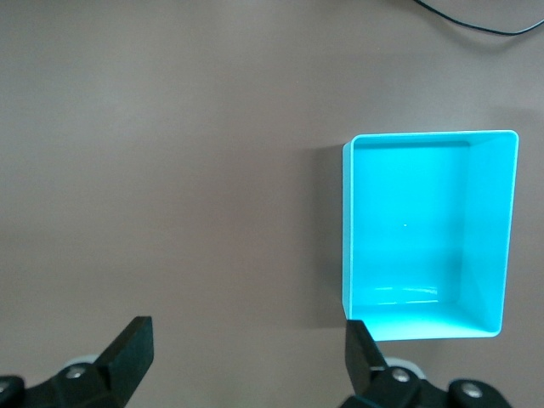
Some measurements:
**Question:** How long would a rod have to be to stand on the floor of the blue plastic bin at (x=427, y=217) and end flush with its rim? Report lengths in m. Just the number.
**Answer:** 0.092

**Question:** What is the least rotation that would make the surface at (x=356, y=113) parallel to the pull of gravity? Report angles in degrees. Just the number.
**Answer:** 90

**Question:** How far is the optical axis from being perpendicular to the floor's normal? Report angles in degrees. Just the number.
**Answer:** 81

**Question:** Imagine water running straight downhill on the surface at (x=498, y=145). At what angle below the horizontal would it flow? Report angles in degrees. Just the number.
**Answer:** 83

